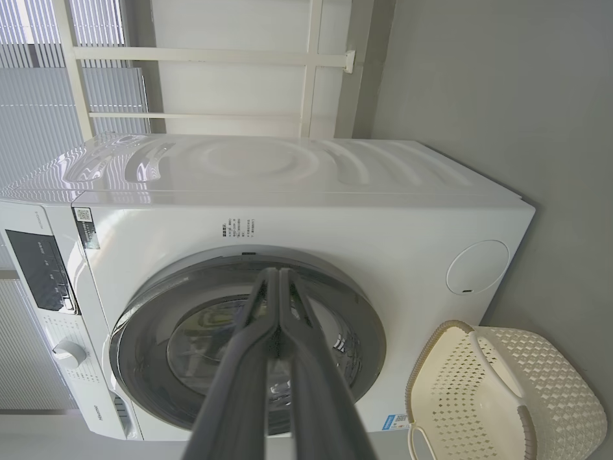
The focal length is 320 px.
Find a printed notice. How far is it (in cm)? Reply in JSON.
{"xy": [239, 227], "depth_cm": 44.7}
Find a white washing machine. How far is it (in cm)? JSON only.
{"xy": [146, 224], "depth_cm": 43.6}
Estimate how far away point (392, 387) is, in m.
0.65
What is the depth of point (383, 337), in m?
0.51
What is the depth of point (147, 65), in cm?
102.0
